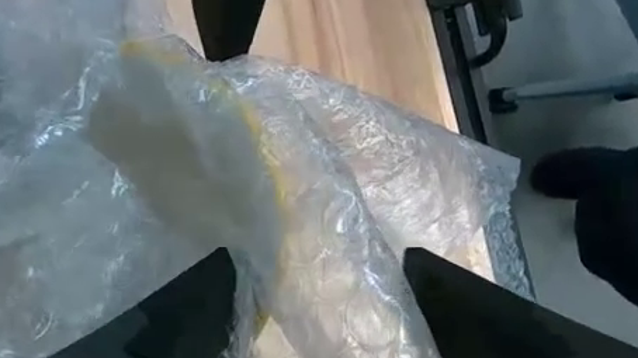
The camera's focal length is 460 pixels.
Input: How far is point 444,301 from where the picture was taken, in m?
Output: 0.086 metres from the camera.
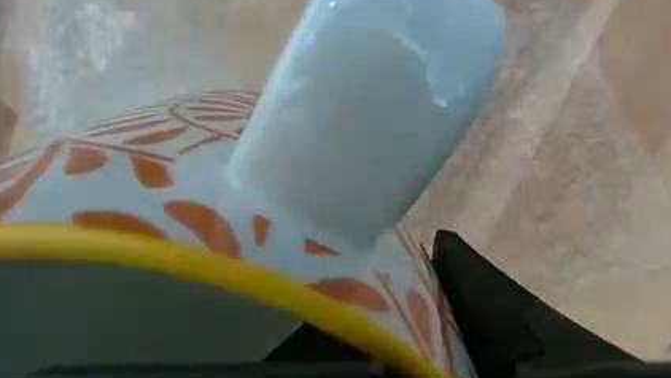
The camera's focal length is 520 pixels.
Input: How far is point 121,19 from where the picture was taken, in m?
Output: 0.318 metres from the camera.
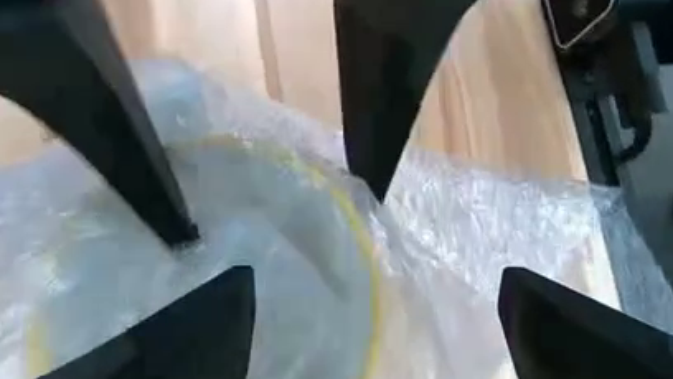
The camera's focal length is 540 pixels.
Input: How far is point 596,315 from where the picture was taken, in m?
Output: 0.082 metres from the camera.
